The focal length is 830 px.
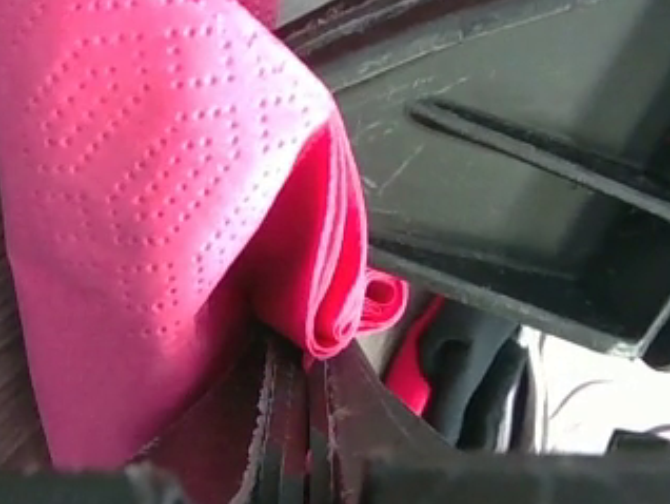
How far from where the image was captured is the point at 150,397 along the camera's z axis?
10.7cm

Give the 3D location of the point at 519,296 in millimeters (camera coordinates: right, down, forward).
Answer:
(28, 7, 127)

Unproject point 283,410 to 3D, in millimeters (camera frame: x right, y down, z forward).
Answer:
(-6, 18, 97)

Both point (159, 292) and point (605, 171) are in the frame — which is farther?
point (605, 171)

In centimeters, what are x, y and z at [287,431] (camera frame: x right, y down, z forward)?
(-0.5, 2.0, 9.2)

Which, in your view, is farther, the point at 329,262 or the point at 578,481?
the point at 329,262

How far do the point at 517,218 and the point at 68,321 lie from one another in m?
0.067

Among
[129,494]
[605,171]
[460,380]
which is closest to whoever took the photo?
[129,494]

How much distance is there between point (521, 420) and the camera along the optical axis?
1.052ft

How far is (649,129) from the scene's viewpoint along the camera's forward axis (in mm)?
124

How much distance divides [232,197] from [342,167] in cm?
1.5

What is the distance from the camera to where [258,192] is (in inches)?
3.67

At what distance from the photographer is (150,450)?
3.36 inches

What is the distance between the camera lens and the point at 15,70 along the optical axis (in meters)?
0.082

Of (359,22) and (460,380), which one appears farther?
(460,380)

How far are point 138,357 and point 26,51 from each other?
4.0cm

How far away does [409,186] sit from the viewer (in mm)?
117

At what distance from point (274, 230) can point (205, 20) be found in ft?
0.105

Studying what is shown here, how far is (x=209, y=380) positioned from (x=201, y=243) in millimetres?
24

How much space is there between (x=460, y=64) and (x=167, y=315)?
4.9cm

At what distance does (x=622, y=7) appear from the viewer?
0.110 metres

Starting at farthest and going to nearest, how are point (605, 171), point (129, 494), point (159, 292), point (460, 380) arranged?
1. point (460, 380)
2. point (605, 171)
3. point (159, 292)
4. point (129, 494)

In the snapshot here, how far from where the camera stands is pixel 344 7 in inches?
4.57
